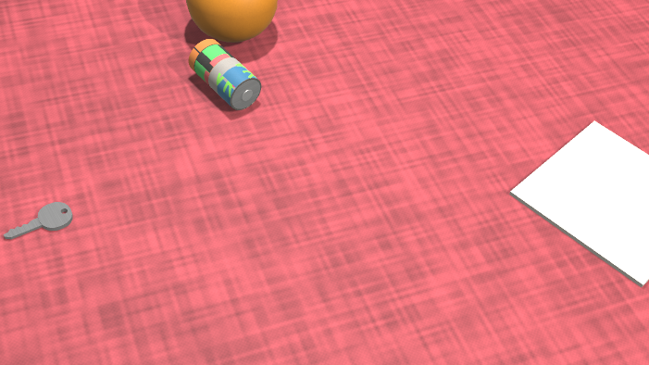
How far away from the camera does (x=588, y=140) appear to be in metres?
0.605

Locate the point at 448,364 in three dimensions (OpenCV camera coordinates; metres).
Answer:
(0.068, 0.099, 0.482)

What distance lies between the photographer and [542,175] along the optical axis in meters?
0.579

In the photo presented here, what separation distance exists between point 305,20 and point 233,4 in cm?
8.2

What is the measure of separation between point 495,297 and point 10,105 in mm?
339

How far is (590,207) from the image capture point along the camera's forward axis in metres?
0.564

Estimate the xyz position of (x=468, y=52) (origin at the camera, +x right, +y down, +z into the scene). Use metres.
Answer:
(0.107, -0.097, 0.663)

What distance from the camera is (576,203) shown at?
56.5 centimetres

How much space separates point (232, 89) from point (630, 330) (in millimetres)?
288

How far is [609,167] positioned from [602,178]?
0.013 meters

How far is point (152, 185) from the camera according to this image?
1.812ft

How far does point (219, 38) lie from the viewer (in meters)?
0.631

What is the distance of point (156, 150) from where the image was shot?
573 millimetres

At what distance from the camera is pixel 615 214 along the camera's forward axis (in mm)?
561

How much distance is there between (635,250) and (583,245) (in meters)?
0.031

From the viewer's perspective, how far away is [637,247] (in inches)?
21.42

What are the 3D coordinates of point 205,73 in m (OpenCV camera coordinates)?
(-0.080, -0.074, 0.601)
